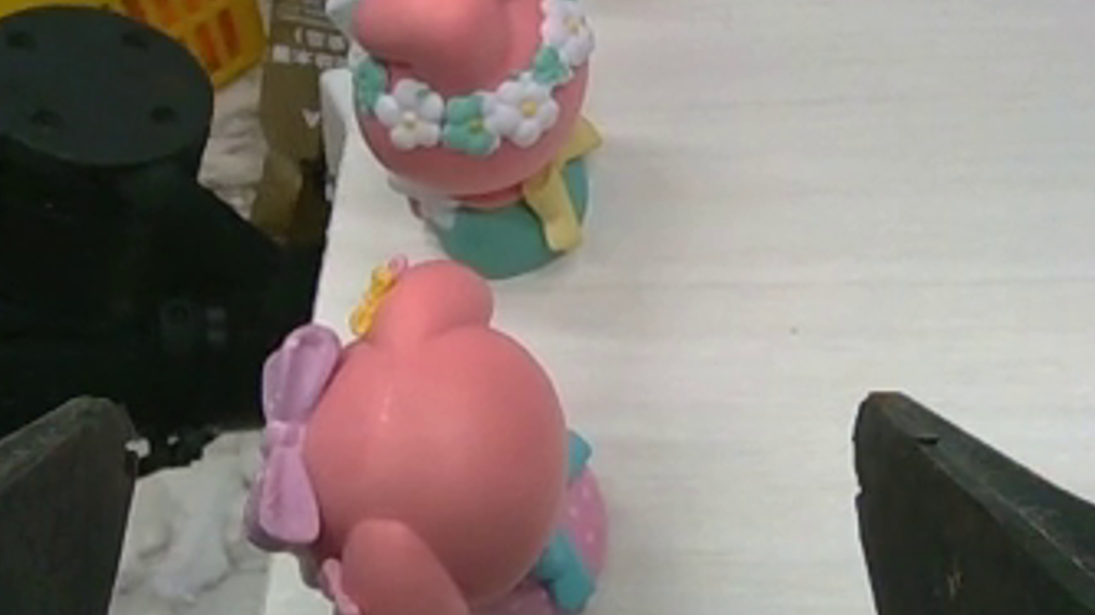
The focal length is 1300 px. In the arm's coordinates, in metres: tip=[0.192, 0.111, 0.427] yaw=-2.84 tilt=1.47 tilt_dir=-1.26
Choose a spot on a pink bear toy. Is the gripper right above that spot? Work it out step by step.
Pink bear toy: pixel (432, 491)
Where the gripper would land: (550, 592)
Error right in the image ≈ -0.010 m
Error up in the image ≈ 0.000 m
Image right, in the arm's axes = (cos(yaw), sin(yaw)) = (cos(-2.84), sin(-2.84)) = (-0.955, -0.297)
Image up, in the arm's axes = (-sin(yaw), cos(yaw)) = (0.297, -0.955)
Move = error right · image right + error up · image up = -0.010 · (-0.955, -0.297) + 0.000 · (0.297, -0.955) = (0.010, 0.003) m
New position = tip + move = (0.192, 0.111) + (0.010, 0.003) = (0.202, 0.114) m
Length of the move = √(0.010² + 0.003²) = 0.010 m
Lined up (within 0.02 m)? 0.010 < 0.02, so yes
